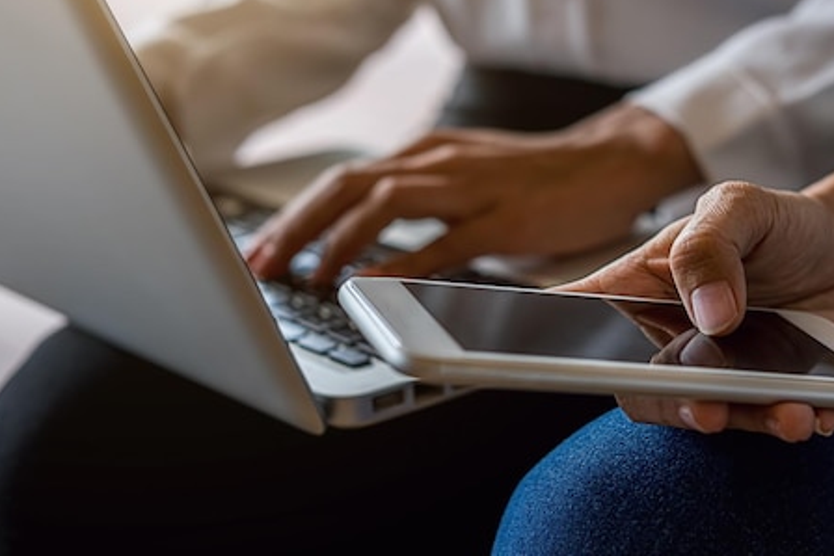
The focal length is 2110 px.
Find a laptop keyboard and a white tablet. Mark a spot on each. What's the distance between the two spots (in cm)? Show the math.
Laptop keyboard: at (308, 304), depth ≈ 88.3 cm
White tablet: at (618, 344), depth ≈ 69.9 cm
Difference across the image ≈ 12.4 cm
Depth difference = 88.3 - 69.9 = 18.4 cm
Distance = √(difference across the image² + depth difference²) = √(12.4² + 18.4²) = 22.2 cm
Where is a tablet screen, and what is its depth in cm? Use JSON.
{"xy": [613, 330], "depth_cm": 72.2}
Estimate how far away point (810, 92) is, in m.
0.987
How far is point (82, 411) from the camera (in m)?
0.915
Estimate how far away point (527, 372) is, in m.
0.649
